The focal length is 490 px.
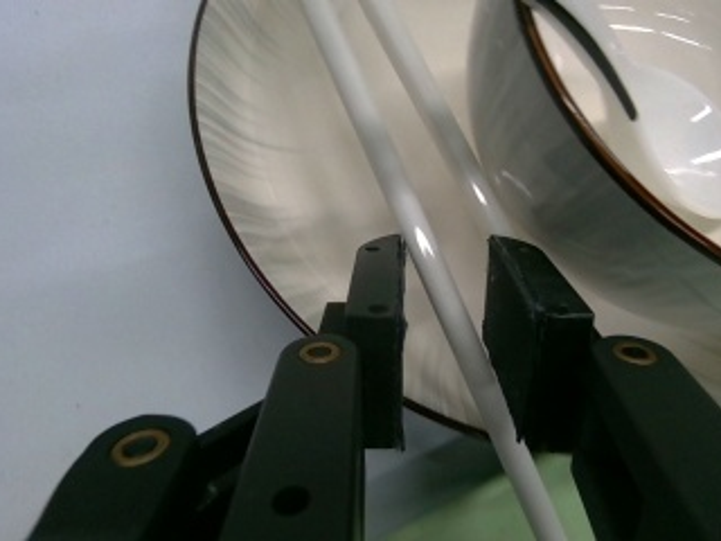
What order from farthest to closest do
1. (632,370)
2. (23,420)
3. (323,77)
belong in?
(323,77), (23,420), (632,370)

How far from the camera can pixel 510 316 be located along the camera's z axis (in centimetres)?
7.9

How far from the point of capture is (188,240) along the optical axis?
0.136 metres

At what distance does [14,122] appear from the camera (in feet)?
0.466

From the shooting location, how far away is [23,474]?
0.378 feet

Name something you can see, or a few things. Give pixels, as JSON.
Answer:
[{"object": "chopsticks", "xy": [415, 226]}]

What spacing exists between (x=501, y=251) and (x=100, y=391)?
100 mm

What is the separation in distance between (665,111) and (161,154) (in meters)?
0.139

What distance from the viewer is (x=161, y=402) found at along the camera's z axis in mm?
122

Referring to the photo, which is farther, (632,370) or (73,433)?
(73,433)

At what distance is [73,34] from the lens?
153mm

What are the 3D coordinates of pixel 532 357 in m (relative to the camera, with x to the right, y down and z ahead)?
(0.025, 0.013, 0.070)

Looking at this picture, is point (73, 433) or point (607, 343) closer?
point (607, 343)

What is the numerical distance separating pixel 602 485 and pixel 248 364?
89 mm

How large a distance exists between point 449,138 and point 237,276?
0.066 m

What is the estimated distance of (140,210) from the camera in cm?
13.7

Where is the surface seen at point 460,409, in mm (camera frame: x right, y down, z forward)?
(19, 27, 92)

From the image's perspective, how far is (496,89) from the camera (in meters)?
0.086
